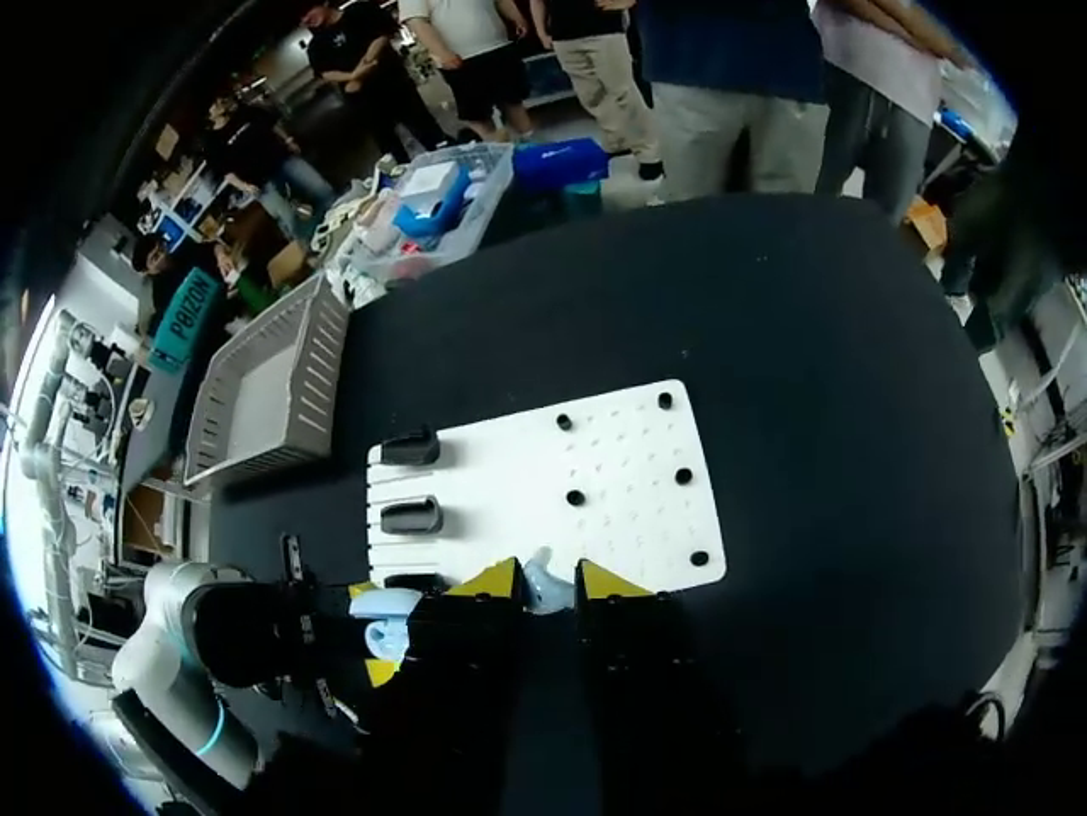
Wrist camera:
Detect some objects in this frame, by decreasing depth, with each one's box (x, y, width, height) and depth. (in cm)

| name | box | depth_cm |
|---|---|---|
| cardboard box | [267, 241, 44, 48] | 133.6 |
| blue plastic container | [513, 138, 97, 54] | 99.2 |
| clear plastic bin | [333, 143, 182, 141] | 61.8 |
| blue plastic container | [392, 163, 78, 77] | 59.1 |
| gray plastic basket | [185, 275, 163, 215] | 43.4 |
| black plastic handle | [380, 427, 62, 39] | 27.9 |
| black plastic handle | [380, 496, 63, 40] | 26.1 |
| white pegboard | [367, 381, 358, 211] | 26.0 |

